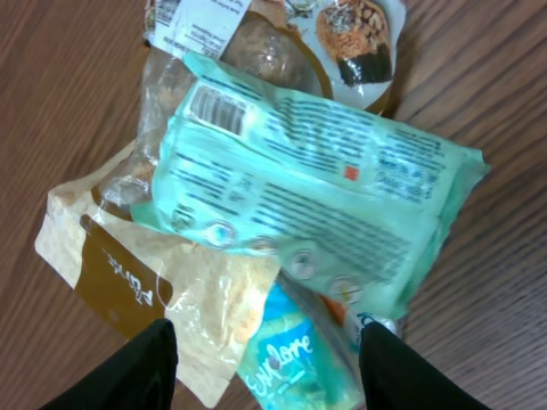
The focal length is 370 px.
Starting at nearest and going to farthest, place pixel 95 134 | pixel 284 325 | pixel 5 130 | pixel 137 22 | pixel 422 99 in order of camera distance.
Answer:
pixel 284 325 → pixel 422 99 → pixel 137 22 → pixel 95 134 → pixel 5 130

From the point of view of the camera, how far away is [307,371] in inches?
5.91

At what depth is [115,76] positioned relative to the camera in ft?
0.755

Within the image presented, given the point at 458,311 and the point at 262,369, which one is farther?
the point at 458,311

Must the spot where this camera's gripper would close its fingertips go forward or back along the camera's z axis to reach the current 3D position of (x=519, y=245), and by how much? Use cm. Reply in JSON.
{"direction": "forward", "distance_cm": 7.1}

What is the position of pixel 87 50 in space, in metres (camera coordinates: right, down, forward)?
(-0.120, -0.099, 0.235)

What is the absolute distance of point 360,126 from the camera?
126 mm

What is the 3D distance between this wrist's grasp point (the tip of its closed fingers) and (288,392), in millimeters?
74

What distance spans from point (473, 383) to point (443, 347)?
2.2cm

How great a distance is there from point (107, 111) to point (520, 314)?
256mm

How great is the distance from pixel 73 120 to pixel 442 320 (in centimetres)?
25.6

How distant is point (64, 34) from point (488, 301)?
0.963 feet

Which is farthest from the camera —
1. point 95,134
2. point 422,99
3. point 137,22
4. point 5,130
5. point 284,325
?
point 5,130

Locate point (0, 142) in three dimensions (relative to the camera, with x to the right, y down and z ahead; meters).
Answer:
(-0.208, -0.047, 0.278)

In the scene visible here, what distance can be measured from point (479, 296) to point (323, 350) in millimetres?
83

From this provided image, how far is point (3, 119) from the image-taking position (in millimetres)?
272

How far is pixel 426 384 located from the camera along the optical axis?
0.062 m

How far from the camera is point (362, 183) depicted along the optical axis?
0.126 metres

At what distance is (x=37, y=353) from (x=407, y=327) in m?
0.294

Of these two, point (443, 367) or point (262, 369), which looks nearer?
point (262, 369)

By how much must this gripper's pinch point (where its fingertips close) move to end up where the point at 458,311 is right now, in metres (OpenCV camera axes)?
(0.091, 0.018, 0.085)

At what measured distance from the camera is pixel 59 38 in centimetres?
24.1

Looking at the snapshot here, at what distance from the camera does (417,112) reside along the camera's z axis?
17.3cm

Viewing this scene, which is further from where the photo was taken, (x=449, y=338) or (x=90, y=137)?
(x=90, y=137)

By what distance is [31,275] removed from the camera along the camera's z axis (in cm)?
29.0

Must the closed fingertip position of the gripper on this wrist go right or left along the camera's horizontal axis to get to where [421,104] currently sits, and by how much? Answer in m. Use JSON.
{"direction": "right", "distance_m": 0.069}

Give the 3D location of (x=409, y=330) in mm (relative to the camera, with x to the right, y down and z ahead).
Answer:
(70, 65, 190)
